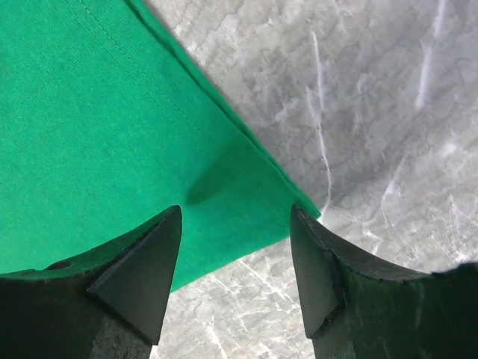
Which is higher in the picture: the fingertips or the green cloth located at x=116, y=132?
the green cloth located at x=116, y=132
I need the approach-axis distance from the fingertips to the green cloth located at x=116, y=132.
29 mm
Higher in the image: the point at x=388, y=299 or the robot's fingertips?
the robot's fingertips
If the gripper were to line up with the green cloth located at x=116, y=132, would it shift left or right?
left
